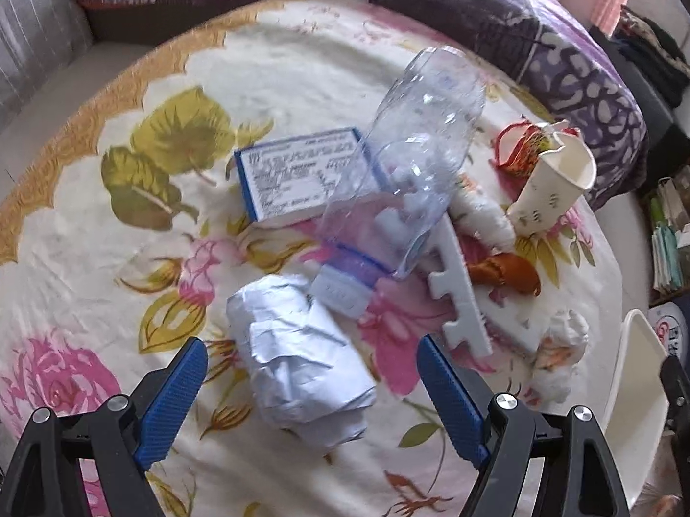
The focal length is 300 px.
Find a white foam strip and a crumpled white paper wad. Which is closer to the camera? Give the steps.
White foam strip: pixel (458, 300), depth ≈ 16.1 cm
Crumpled white paper wad: pixel (299, 364), depth ≈ 11.8 cm
Compare the depths: 11.8 < 16.1
Closer: crumpled white paper wad
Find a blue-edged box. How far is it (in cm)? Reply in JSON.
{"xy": [304, 177], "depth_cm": 18.6}
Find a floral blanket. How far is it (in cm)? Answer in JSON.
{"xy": [88, 251], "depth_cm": 17.6}
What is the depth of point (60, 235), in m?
0.178
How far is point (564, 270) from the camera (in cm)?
19.5
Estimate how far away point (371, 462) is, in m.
0.143
